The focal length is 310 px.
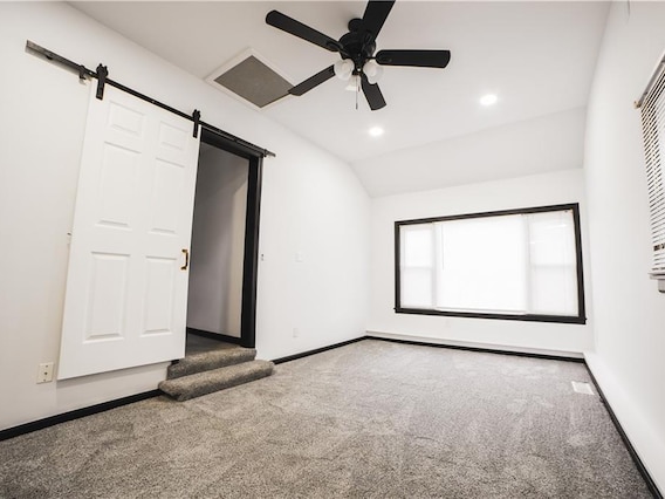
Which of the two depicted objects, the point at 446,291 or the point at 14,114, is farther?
the point at 446,291

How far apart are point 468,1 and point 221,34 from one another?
72.9 inches

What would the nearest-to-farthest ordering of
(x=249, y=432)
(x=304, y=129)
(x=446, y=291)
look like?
1. (x=249, y=432)
2. (x=304, y=129)
3. (x=446, y=291)

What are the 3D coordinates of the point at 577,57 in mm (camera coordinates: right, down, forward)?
(2097, -1629, 2531)

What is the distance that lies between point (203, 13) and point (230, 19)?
19 cm

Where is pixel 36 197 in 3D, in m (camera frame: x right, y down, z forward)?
(-1.91, -0.34, 2.12)

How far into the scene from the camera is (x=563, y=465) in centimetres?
154

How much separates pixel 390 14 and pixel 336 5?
39 cm

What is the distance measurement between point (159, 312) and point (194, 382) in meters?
0.65

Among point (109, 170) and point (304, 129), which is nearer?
point (109, 170)

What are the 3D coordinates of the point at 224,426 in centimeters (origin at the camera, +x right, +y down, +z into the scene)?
(-70, 115, 206)

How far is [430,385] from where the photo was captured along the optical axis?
2853 millimetres

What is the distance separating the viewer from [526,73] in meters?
2.75

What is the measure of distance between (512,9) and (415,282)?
12.4ft

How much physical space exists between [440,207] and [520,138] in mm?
1503

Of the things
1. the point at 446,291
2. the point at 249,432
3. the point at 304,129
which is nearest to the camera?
the point at 249,432

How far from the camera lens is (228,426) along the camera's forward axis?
206 cm

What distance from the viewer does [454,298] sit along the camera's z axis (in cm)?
474

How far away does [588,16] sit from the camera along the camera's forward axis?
213 centimetres

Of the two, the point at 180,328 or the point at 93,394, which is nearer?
the point at 93,394

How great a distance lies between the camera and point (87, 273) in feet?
7.53

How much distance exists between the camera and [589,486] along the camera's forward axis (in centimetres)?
137

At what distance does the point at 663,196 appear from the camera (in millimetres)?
1352
